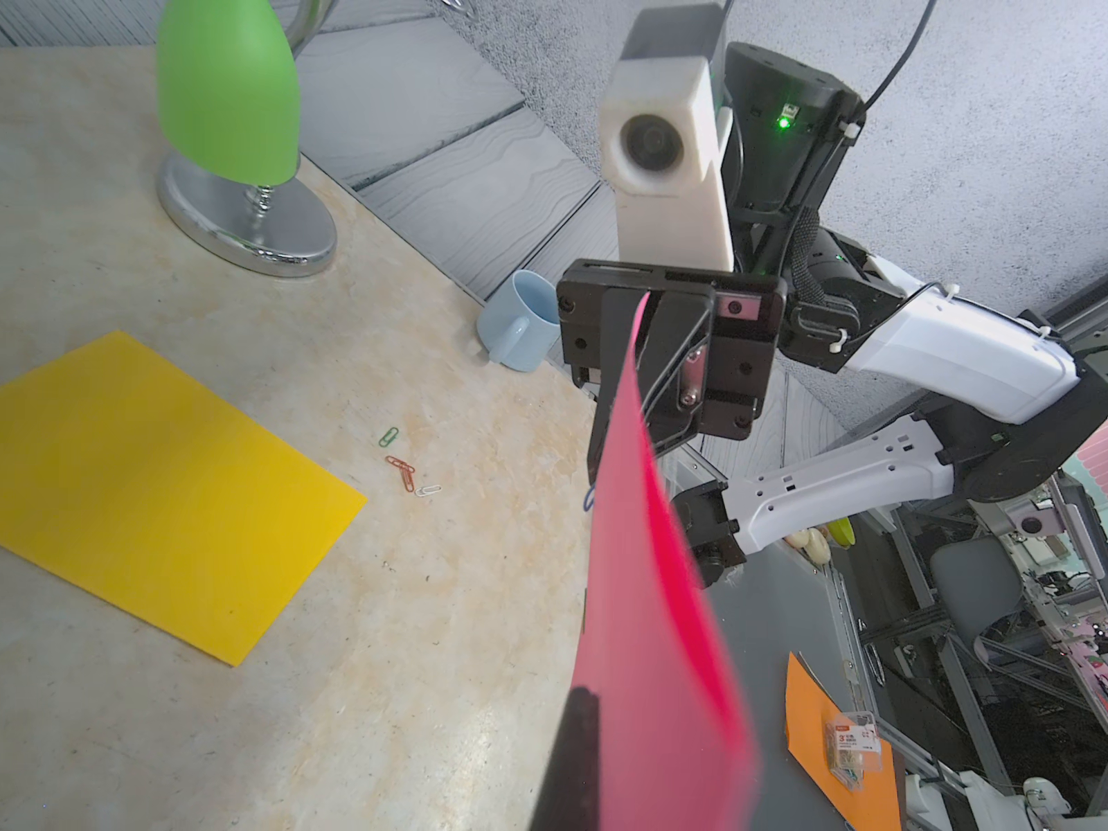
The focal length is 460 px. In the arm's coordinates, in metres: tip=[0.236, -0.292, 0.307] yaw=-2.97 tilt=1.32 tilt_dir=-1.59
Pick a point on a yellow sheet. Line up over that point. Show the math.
Yellow sheet: pixel (100, 465)
Where the gripper would land: below the picture
Offset right in the picture ≈ -0.178 m
Offset up in the picture ≈ 0.168 m
Picture right, in the arm's axes = (cos(yaw), sin(yaw)) = (cos(-2.97), sin(-2.97)) = (-0.985, -0.171)
Picture up, in the arm's axes = (-sin(yaw), cos(yaw)) = (0.171, -0.985)
Move = offset right * picture right + offset up * picture up = -0.178 * (-0.985, -0.171) + 0.168 * (0.171, -0.985) = (0.204, -0.135) m
Target = tip + move = (0.236, -0.292) + (0.204, -0.135) = (0.440, -0.427) m
Length of the move = sqrt(0.204^2 + (-0.135)^2) = 0.245 m
Already lined up (within 0.02 m)? 0.245 >= 0.02, so no
